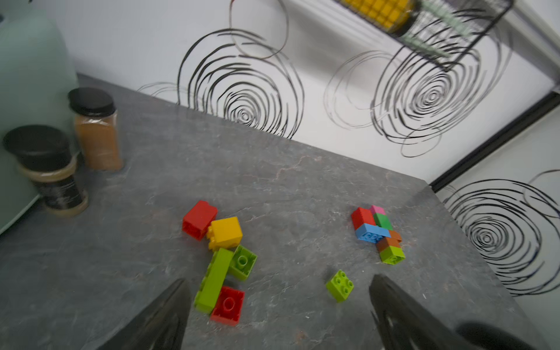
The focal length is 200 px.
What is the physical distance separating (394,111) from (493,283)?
0.50 m

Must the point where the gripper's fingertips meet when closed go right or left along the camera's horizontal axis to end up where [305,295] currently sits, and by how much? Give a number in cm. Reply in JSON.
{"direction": "right", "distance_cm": 4.1}

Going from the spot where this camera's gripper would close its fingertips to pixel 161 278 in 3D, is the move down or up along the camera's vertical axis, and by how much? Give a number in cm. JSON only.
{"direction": "down", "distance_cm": 6.9}

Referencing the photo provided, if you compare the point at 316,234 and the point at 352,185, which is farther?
the point at 352,185

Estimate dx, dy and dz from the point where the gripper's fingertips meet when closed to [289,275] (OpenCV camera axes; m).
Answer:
(0.017, 0.097, 0.214)

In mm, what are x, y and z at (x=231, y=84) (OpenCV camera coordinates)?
(-112, -205, 471)

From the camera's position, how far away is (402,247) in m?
0.46

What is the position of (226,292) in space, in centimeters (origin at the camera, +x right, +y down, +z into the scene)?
(-6.4, 13.5, 24.4)

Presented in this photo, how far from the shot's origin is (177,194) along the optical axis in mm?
322

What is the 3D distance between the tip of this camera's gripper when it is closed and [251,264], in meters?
0.20

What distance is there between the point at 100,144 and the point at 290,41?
1.271 ft

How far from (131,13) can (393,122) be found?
2.190ft

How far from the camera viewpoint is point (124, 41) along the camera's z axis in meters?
0.40

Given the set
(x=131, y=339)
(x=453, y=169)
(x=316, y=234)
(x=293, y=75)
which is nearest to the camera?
(x=131, y=339)

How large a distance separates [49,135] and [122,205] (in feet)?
0.38

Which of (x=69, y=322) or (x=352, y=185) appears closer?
(x=69, y=322)

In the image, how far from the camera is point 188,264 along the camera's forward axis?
0.27 meters

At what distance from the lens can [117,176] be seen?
0.30 meters

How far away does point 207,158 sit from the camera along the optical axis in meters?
0.40

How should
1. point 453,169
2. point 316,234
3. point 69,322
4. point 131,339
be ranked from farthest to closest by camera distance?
1. point 453,169
2. point 316,234
3. point 69,322
4. point 131,339

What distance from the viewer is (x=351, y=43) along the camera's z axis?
433 mm

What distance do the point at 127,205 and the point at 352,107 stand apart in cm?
53.7

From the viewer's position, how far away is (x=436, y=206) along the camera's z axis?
658mm

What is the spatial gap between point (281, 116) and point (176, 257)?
1.311ft

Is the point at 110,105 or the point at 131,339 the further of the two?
the point at 110,105

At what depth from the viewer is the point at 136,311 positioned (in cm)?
21.5

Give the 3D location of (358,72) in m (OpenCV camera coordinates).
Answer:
(0.196, -0.236, 0.476)
